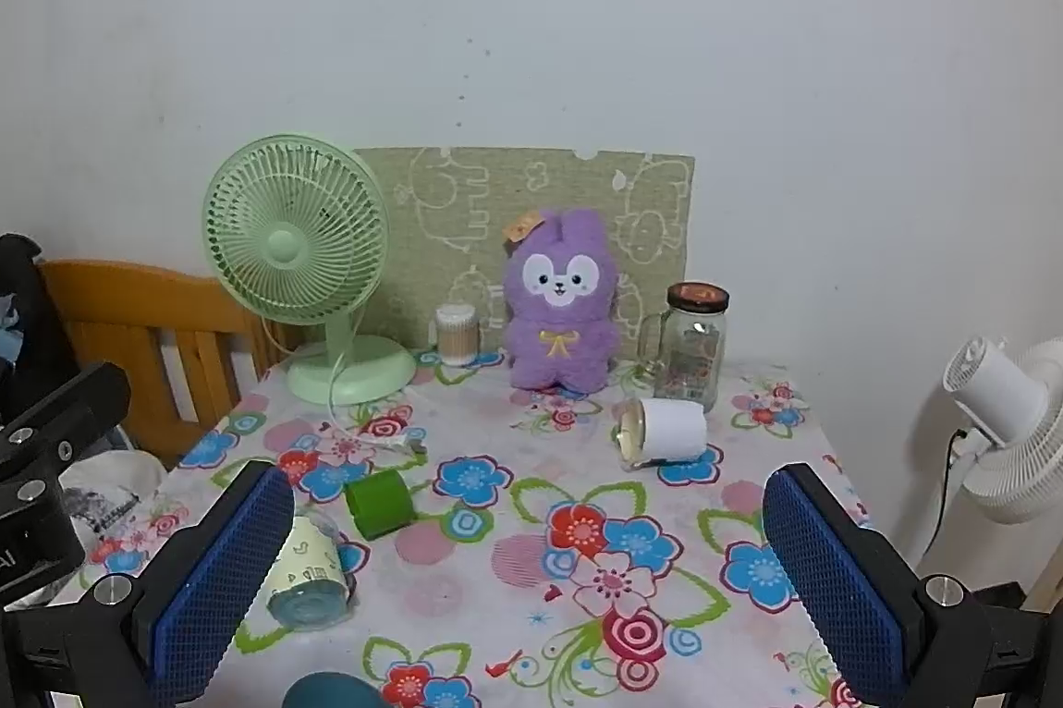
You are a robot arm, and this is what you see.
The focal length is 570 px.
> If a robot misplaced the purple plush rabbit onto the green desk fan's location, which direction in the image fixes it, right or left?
right
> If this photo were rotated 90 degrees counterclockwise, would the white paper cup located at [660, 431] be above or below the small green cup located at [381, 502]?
above
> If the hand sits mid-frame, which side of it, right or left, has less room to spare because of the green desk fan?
left
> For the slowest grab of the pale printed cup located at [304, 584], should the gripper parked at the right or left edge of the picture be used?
right
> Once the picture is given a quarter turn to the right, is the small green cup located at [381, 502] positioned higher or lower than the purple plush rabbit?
higher
